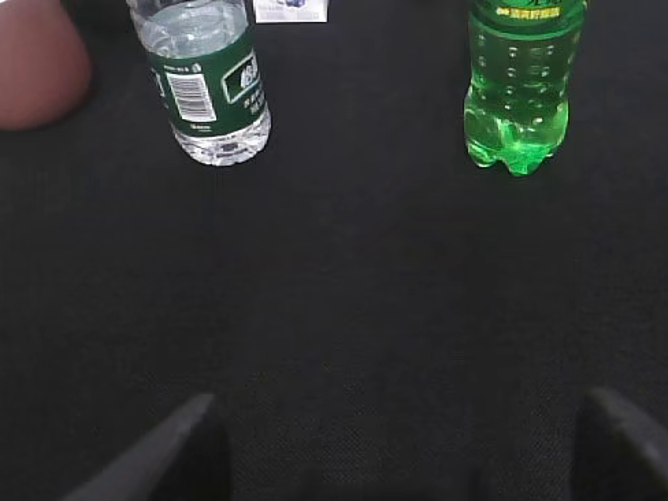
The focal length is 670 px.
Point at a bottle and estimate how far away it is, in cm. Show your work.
Position in the image: (523, 40)
Edges: (471, 83), (566, 88)
Apparent span = √((566 - 471)² + (88 - 83)²) = 95 px
True span ≈ 5.1 cm
Distance = focal length × true span / apparent span = 670 × 5.1 / 95 = 36.0 cm
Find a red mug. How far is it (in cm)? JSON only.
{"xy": [30, 60], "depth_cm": 38.8}
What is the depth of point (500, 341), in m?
0.325
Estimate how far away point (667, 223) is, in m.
0.363
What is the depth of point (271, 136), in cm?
41.7
